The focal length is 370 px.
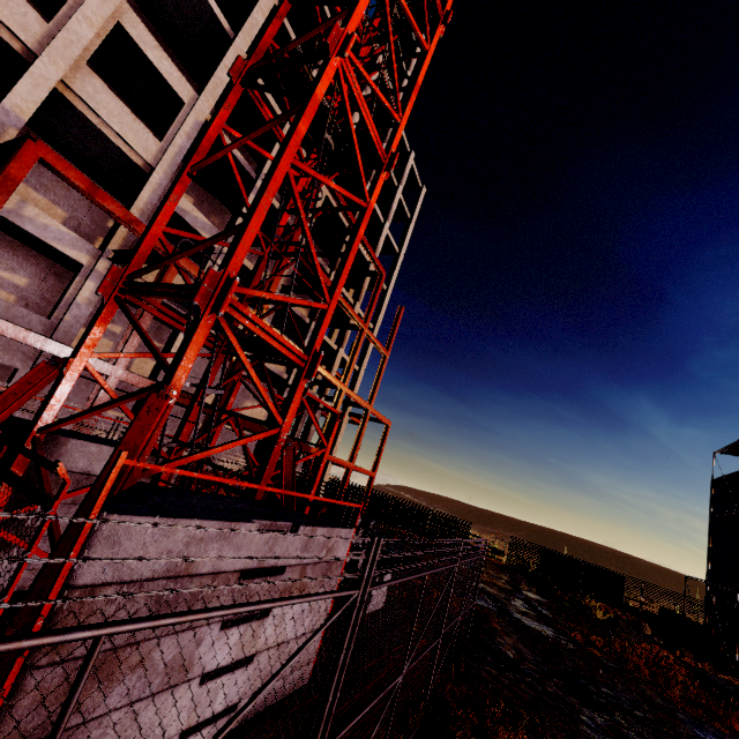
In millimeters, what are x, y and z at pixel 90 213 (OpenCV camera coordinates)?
(-12275, -6887, 16266)

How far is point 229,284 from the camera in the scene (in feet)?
16.1

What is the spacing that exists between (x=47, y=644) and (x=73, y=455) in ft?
20.0

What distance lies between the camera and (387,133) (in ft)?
96.0

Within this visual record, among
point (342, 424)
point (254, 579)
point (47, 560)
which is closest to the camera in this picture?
point (47, 560)

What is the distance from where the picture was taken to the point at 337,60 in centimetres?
627

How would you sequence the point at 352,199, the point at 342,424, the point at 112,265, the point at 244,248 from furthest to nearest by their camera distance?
the point at 342,424 → the point at 352,199 → the point at 112,265 → the point at 244,248

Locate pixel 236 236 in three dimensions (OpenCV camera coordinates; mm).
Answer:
(-1879, -1879, 5207)

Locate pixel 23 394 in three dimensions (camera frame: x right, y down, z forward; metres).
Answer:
(-4.98, 0.36, 5.32)

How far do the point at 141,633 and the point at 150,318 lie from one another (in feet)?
33.2

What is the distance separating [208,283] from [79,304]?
11.4 metres

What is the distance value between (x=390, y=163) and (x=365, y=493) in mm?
23370

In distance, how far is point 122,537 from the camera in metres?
2.87

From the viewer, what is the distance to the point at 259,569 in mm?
4527

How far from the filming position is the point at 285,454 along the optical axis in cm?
648

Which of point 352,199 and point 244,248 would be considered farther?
point 352,199

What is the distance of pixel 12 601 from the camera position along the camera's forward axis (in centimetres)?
418

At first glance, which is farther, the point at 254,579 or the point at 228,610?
the point at 254,579

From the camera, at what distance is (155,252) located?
12375mm

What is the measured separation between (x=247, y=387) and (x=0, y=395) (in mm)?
5927

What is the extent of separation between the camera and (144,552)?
9.99 ft

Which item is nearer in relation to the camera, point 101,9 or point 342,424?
point 101,9

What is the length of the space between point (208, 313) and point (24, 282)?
1546 cm
